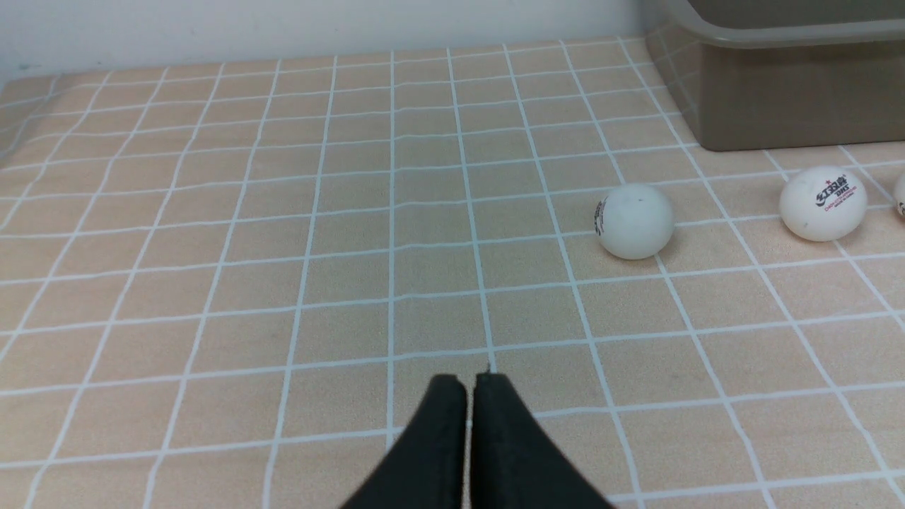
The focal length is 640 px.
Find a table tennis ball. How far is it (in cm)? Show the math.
Location: (633, 214)
Opposite edges: (594, 221), (674, 221)
Size in the image = 674 - 594 = 80 px
Real size ≈ 3.9 cm
Depth = focal length × real size / size in the image = 640 × 3.9 / 80 = 31.2 cm
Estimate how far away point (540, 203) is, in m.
0.385
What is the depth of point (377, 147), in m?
0.443
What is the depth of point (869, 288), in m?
0.319
